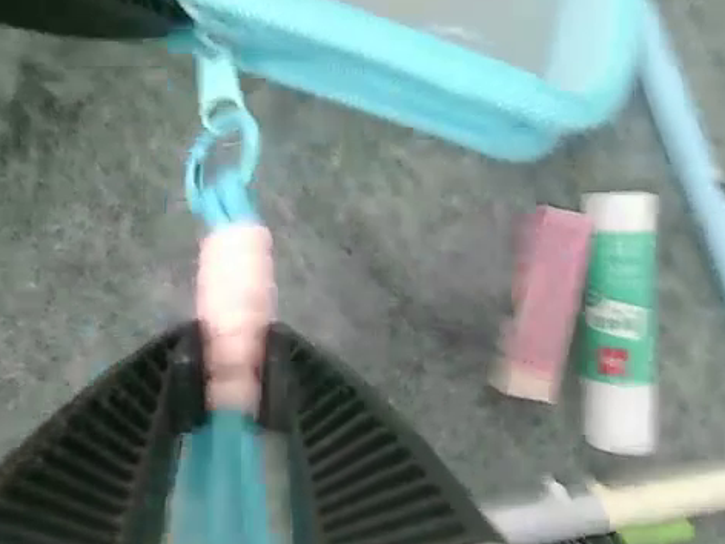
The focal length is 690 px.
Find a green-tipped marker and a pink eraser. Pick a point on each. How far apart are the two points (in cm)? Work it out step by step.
Green-tipped marker: at (655, 540), depth ≈ 22.4 cm
Pink eraser: at (539, 303), depth ≈ 21.0 cm
Gap in the image plane ≈ 8.9 cm
Depth gap = 22.4 − 21.0 = 1.4 cm
Straight-line distance = √(gap in the image plane² + depth gap²) = √(8.9² + 1.4²) = 9.0 cm
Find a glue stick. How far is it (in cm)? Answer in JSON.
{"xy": [615, 325], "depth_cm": 21.3}
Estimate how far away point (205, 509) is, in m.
0.133
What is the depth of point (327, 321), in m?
0.216
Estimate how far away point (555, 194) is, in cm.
22.5
